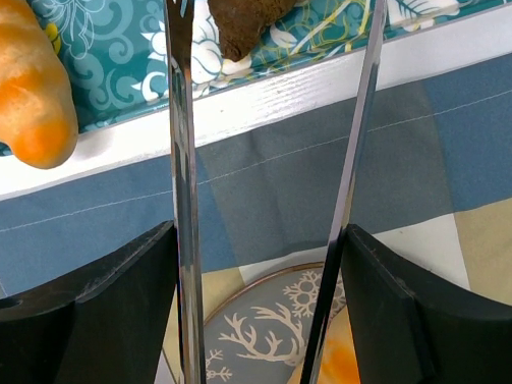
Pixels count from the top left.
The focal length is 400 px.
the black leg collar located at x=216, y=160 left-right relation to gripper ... Can't see any black leg collar.
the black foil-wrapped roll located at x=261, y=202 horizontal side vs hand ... Can't see any black foil-wrapped roll.
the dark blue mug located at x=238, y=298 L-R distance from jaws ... No dark blue mug in view.
